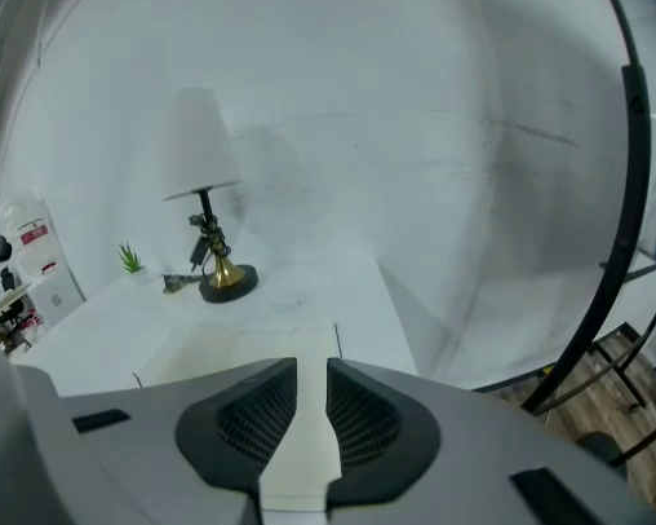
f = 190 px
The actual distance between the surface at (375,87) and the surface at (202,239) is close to 46 centimeters.
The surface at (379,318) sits 28 centimeters from the camera.
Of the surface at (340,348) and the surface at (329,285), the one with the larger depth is the surface at (329,285).
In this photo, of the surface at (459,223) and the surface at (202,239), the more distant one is the surface at (459,223).
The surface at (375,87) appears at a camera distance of 31 centimeters.
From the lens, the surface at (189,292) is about 39 centimeters away.
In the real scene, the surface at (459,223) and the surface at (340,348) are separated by 40 centimeters, point to point.
